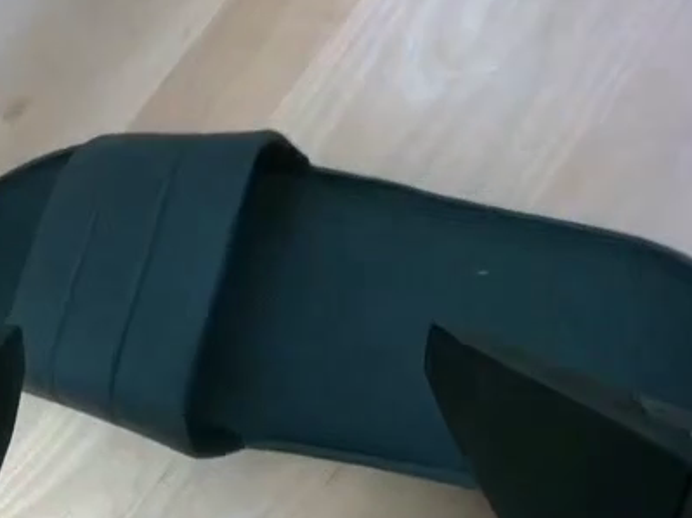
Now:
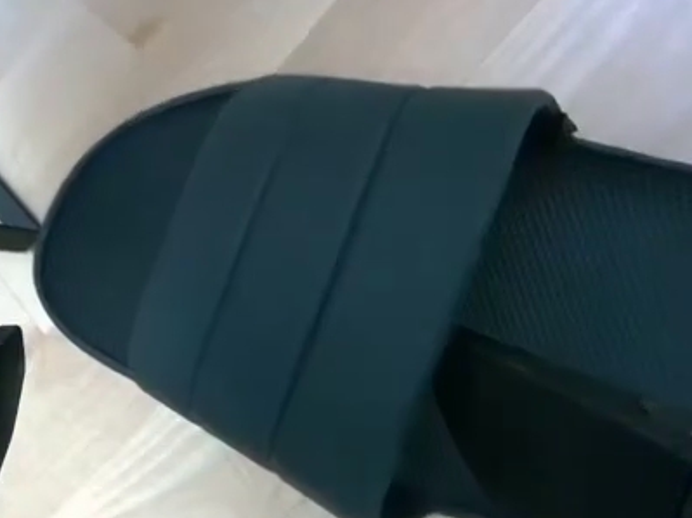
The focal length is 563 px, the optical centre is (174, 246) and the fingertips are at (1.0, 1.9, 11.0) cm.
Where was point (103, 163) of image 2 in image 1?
out of view
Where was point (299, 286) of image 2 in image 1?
[122, 278]
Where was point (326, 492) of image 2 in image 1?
[151, 426]
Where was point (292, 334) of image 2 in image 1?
[119, 312]
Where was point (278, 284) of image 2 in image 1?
[107, 279]
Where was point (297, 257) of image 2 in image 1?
[119, 259]
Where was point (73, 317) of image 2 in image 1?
out of view
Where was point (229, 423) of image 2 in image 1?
[80, 388]
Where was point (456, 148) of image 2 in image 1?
[216, 171]
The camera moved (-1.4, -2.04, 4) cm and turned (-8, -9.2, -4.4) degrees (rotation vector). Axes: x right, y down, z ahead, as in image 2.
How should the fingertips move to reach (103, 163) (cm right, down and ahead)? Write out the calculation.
Match in image 1: out of view, so can't triangulate
Estimated depth ≈ 16.4 cm
Right of the camera = (x - centre x) × depth / focal length = (103 - 174) × 16.4 / 563 = -2.1 cm
Down from the camera = (y - centre y) × depth / focal length = (163 - 246) × 16.4 / 563 = -2.4 cm
Offset = (right, down, depth) - fingertips = (-2.1, -2.4, 16.4) - (1.0, 1.9, 11.0) = (-3.1, -4.3, 5.4) cm
Would closing now pinch that exact spot? no
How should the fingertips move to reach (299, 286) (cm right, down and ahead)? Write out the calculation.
Match in image 1: (122, 278)
Lens distortion: small
Without the rotation = (122, 278) rotated by (8, 9.2, 4.4) degrees = (213, 199)
Disparity in y = 199 - 286 = -87 px
Pixels from centre = 199 - 246 = -47 px
Depth = (focal length × move down - pixels from centre × move ahead) / disparity = (563 × (-2.04) - (-47) × 4) / (-87) = (-1148.52 - (-188)) / (-87) = -960.52 / (-87) = 11.0 cm
Right of the camera = (x - centre x) × depth / focal length = (299 - 174) × 11.0 / 563 = 2.4 cm
Down from the camera = (y - centre y) × depth / focal length = (286 - 246) × 11.0 / 563 = 0.8 cm
Offset = (right, down, depth) - fingertips = (2.4, 0.8, 11.0) - (1.0, 1.9, 11.0) = (1.4, -1.1, 0.0) cm
Would closing now pinch that exact spot? maybe
